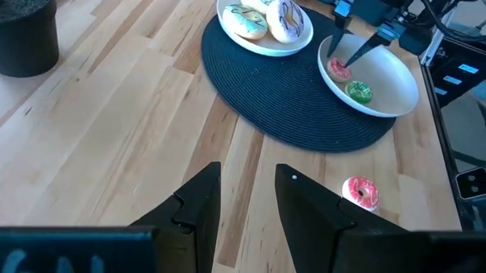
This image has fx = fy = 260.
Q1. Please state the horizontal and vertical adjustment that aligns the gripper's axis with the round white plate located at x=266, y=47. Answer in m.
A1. It's 0.056 m right and 0.038 m up in the gripper's frame.

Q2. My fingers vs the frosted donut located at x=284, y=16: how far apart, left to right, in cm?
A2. Probably 8.9 cm right.

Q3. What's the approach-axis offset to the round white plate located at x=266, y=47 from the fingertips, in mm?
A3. Estimated 409 mm.

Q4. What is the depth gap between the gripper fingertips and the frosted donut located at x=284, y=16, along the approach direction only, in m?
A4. Something like 0.425 m.

